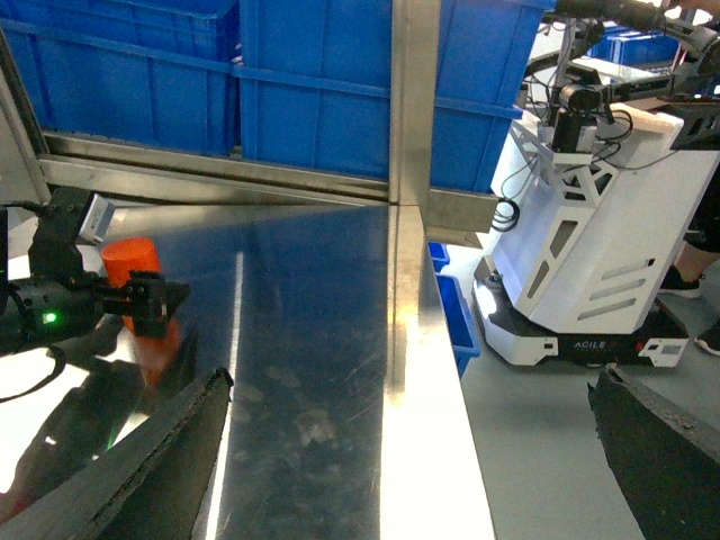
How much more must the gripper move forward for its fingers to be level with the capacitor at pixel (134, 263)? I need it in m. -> Around 0.294 meters.
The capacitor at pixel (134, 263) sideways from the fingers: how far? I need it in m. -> Left 0.230 meters.
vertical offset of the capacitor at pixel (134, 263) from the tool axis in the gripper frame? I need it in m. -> Down 0.128 meters.
